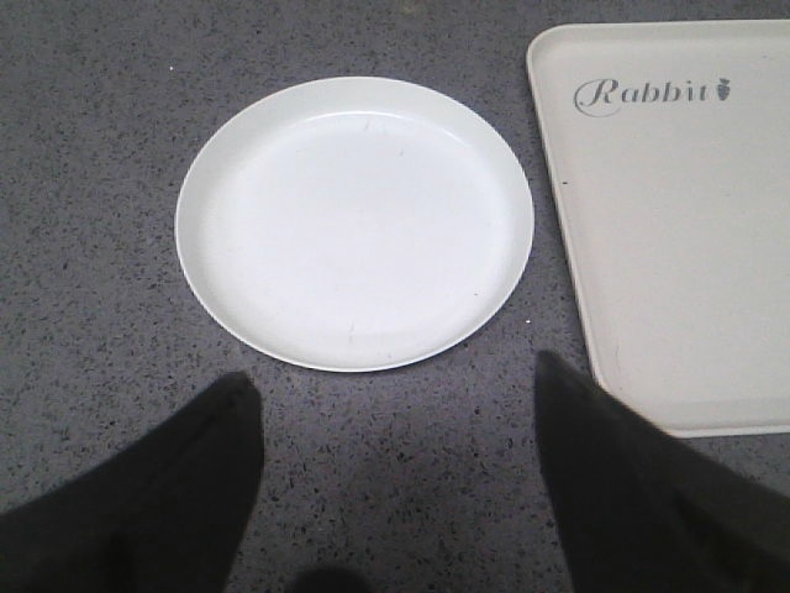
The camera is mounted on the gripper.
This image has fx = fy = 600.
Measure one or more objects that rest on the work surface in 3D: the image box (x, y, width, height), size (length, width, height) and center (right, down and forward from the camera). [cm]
- white round plate: [175, 78, 358, 294]; [17.9, 17.7, 1.6]; [-2.2, -4.7, 32.6] cm

